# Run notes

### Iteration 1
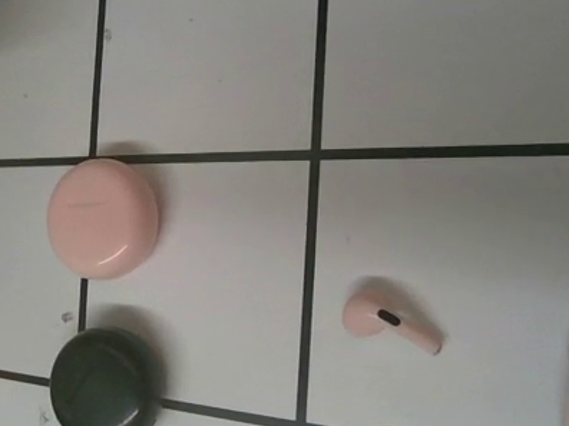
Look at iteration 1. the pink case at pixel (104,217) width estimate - 49 millimeters.

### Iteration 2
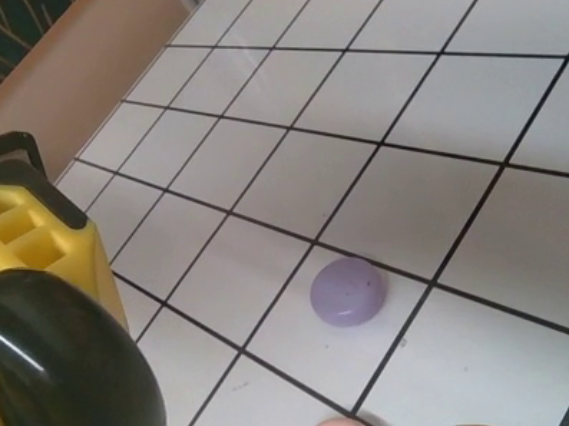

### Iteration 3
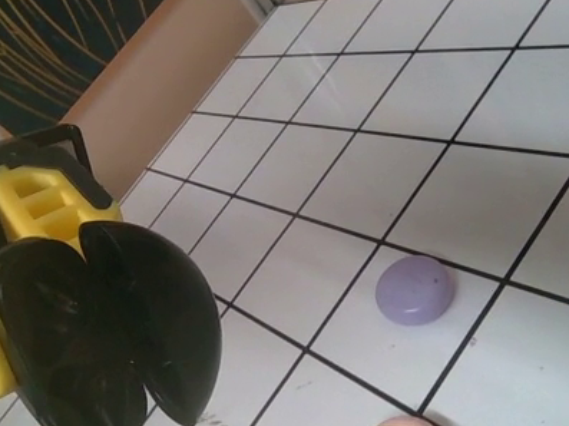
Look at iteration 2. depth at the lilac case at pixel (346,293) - 373 millimeters.
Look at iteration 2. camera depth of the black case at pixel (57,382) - 92 millimeters.
